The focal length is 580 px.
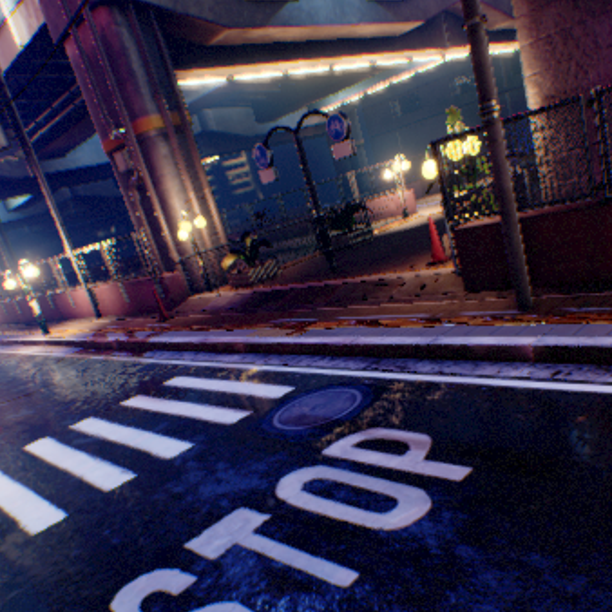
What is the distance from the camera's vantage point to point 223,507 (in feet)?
15.8

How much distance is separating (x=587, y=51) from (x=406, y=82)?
5511cm

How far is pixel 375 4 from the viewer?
870 inches

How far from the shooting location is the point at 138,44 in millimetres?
16724

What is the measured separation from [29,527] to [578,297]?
6581 millimetres

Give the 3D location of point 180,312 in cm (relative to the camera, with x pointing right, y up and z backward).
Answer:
(-324, -28, -1566)

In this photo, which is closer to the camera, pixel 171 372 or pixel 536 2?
pixel 536 2

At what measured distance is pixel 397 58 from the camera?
26.0 metres

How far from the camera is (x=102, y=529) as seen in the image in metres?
5.11

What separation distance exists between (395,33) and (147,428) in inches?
843

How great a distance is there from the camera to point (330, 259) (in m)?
13.6

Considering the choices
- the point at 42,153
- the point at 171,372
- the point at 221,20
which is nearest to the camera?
the point at 171,372

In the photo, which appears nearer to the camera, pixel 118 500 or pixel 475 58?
pixel 118 500

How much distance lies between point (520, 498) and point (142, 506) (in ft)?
11.3

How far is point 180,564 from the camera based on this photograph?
4.17m

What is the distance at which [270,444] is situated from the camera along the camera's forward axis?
5.87 m

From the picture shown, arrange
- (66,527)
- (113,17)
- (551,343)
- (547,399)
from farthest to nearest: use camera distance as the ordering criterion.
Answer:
(113,17) > (551,343) > (66,527) > (547,399)

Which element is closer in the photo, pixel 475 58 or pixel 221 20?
pixel 475 58

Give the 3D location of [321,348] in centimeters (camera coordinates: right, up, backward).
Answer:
(26, -68, -852)

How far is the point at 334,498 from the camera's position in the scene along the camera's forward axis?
14.5 ft

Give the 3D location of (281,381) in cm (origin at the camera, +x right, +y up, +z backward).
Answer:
(-30, -108, -793)

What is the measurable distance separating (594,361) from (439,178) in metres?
3.90

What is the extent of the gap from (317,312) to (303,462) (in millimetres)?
5680
